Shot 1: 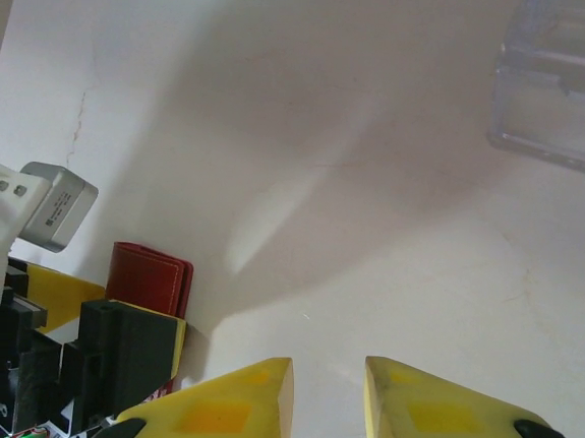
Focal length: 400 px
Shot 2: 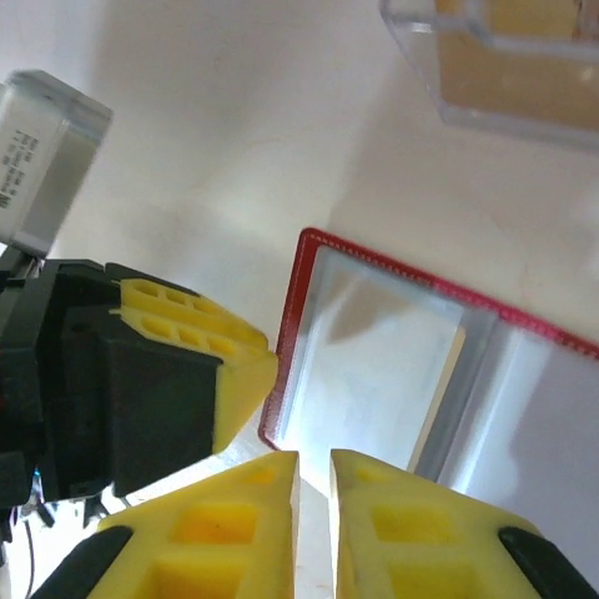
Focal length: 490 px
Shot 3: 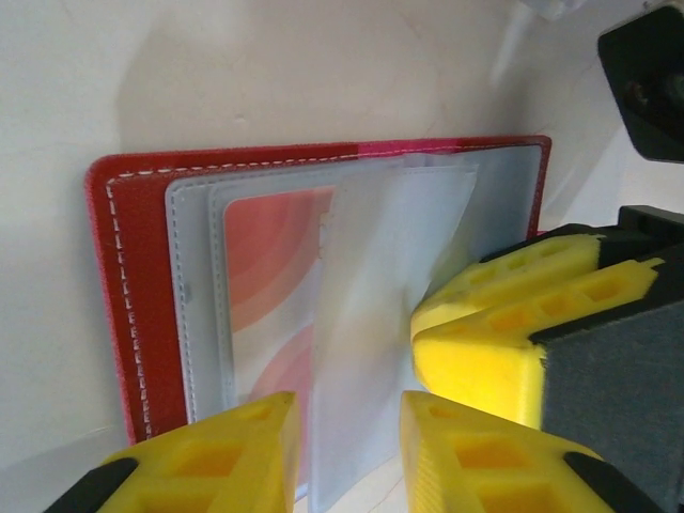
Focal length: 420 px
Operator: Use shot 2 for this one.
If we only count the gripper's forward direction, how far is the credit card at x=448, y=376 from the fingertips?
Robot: 2 inches.
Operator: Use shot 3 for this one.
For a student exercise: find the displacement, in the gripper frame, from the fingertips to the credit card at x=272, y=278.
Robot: Left 1 inch, up 1 inch and forward 1 inch.
